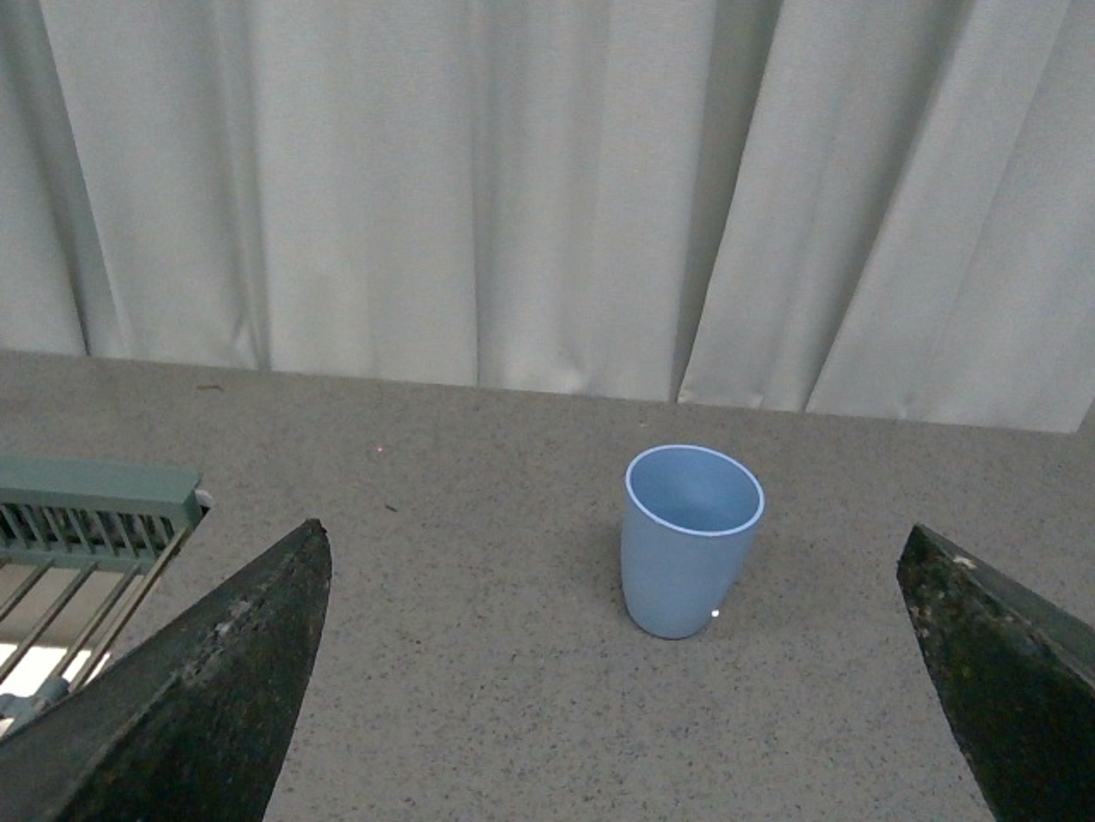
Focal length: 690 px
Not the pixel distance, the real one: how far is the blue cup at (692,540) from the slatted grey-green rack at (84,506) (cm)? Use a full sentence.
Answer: The 3D distance between the blue cup and the slatted grey-green rack comes to 42.1 cm.
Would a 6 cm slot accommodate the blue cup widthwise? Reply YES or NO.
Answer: NO
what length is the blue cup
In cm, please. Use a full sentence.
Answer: Lengthwise, the blue cup comes in at around 11.7 cm.
